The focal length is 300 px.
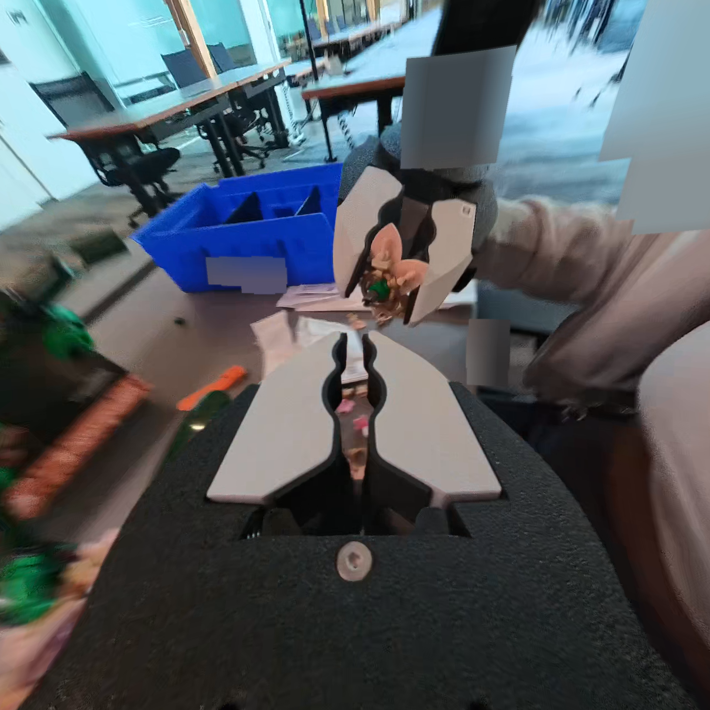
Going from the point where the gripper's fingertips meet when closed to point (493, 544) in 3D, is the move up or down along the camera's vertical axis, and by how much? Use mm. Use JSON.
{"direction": "down", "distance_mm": 44}

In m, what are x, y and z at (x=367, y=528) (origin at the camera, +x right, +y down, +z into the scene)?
(0.009, 0.129, 0.221)

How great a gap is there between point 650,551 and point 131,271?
2.584 ft

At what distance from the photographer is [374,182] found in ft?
0.563

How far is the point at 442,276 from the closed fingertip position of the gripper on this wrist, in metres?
0.053

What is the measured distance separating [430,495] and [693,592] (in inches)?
9.11

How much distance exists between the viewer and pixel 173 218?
481 mm

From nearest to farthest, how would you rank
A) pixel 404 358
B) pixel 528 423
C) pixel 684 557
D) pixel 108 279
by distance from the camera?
pixel 404 358, pixel 684 557, pixel 528 423, pixel 108 279

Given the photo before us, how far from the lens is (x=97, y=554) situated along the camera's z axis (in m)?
0.231

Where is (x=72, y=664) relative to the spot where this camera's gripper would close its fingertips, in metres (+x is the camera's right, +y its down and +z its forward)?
(-0.041, 0.053, -0.101)

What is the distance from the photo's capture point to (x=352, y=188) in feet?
0.548

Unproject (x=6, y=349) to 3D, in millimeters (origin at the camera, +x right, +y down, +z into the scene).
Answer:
(-274, -4, 235)

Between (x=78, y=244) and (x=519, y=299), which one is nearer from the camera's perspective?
(x=78, y=244)

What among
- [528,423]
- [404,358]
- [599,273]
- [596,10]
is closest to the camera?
[404,358]

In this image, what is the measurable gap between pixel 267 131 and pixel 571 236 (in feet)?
15.457

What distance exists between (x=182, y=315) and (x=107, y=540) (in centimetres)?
30.4

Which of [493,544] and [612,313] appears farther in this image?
[612,313]

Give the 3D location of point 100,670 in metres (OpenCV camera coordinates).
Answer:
(-0.034, 0.042, 0.039)

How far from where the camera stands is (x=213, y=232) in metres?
0.387

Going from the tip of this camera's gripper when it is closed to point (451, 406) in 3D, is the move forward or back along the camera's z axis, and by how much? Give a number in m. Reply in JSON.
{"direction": "back", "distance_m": 0.058}

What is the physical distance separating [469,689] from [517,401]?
41.6cm

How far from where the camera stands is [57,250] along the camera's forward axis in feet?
0.621

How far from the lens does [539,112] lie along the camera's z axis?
3.073 metres

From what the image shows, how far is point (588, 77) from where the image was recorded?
3.537 meters

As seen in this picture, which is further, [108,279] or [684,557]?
[108,279]

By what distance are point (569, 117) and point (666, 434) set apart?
157.28 inches

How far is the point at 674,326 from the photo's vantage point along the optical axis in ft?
0.745
